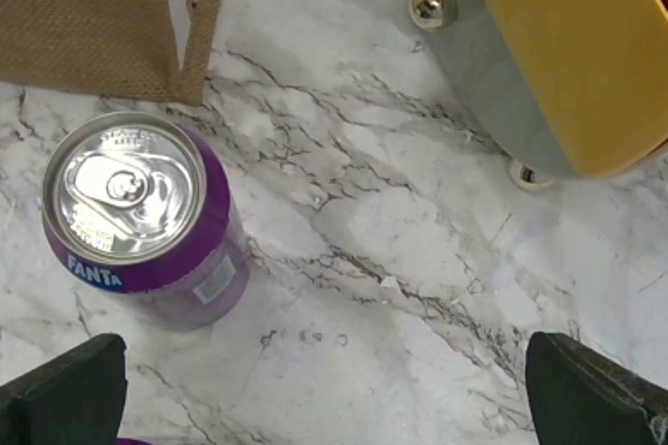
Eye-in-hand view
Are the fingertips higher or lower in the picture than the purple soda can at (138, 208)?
lower

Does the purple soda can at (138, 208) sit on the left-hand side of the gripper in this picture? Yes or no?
yes

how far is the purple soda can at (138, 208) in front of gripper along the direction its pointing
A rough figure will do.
75 mm

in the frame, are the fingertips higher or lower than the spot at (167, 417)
higher

